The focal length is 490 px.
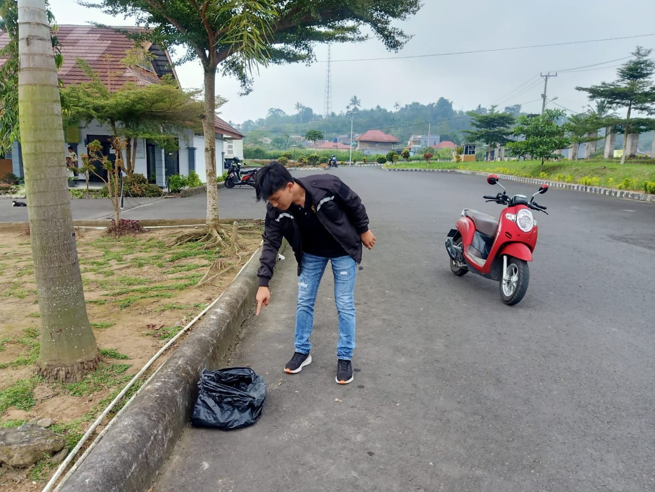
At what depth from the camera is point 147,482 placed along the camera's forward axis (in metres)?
2.30

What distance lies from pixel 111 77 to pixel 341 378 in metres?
16.9

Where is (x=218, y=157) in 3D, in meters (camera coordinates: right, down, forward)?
(-5.37, -4.35, 24.28)

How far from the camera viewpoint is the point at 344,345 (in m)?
3.49

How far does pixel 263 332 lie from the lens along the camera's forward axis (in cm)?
439

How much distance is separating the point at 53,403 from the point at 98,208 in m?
11.6

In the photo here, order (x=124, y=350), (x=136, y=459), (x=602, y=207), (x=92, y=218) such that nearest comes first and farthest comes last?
(x=136, y=459) → (x=124, y=350) → (x=92, y=218) → (x=602, y=207)

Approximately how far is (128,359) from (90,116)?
11.8 meters

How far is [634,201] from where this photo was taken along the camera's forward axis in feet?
51.8

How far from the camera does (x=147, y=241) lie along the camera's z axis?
849 centimetres

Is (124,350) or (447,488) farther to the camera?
(124,350)

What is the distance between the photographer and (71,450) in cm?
242

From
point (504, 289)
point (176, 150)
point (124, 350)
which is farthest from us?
point (176, 150)

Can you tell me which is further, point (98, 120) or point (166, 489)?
point (98, 120)

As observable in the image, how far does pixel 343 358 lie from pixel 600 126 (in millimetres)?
31000

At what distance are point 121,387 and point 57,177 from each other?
1396 mm

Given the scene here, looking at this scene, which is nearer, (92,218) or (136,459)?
(136,459)

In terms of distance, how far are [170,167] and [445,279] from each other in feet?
51.5

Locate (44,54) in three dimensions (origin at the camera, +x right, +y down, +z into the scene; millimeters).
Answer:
(-1759, -1191, 3071)

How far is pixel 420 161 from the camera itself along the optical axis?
2358 inches

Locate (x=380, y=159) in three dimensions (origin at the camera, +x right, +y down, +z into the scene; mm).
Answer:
(7611, -12359, 70425)

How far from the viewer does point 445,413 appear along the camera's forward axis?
3002 millimetres

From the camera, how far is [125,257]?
731cm
